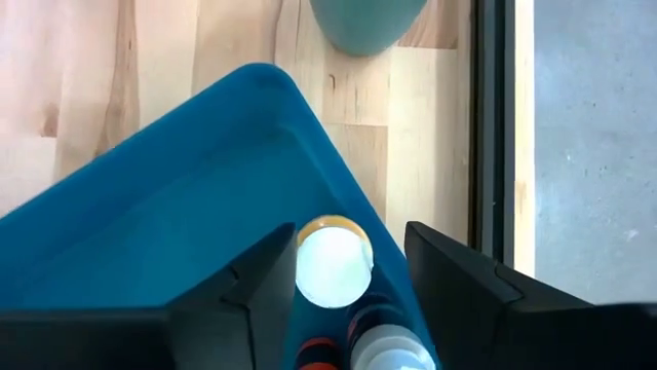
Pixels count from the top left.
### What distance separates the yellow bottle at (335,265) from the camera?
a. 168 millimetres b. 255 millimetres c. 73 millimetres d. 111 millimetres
d. 111 millimetres

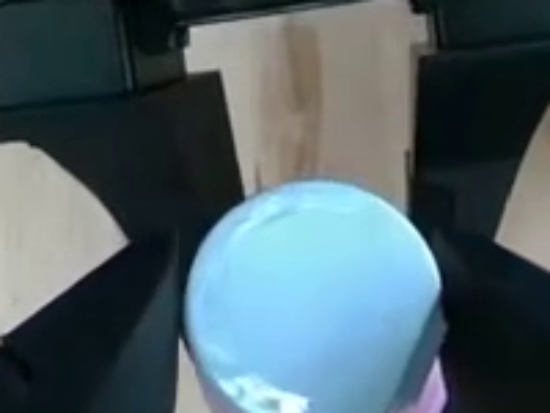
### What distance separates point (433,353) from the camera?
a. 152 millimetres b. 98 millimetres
b. 98 millimetres

